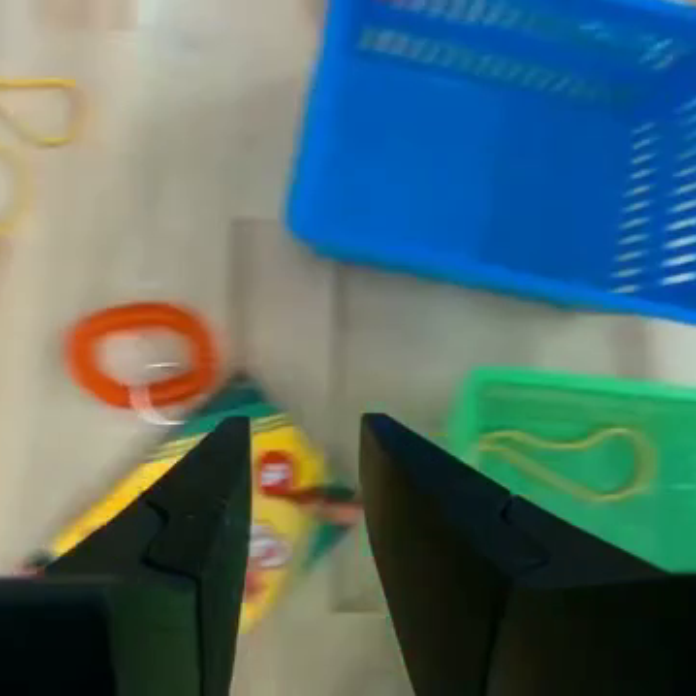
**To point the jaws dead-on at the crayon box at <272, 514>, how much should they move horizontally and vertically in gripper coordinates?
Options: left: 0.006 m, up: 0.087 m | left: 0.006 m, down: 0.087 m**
left: 0.006 m, down: 0.087 m

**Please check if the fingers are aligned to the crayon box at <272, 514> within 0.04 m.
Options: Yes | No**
No

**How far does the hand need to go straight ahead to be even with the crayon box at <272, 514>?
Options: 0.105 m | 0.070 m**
0.105 m

